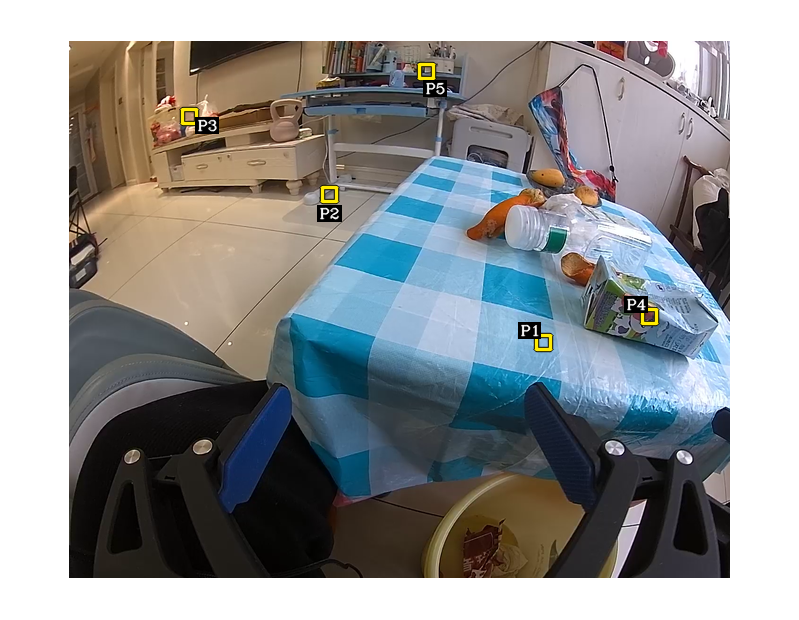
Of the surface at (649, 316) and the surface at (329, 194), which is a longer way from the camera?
surface at (329, 194)

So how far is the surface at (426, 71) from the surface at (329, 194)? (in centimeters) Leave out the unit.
83.5

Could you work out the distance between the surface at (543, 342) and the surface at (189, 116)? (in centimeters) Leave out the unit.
252.9

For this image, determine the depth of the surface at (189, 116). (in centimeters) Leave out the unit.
137.7

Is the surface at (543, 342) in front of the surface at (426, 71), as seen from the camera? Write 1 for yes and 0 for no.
1

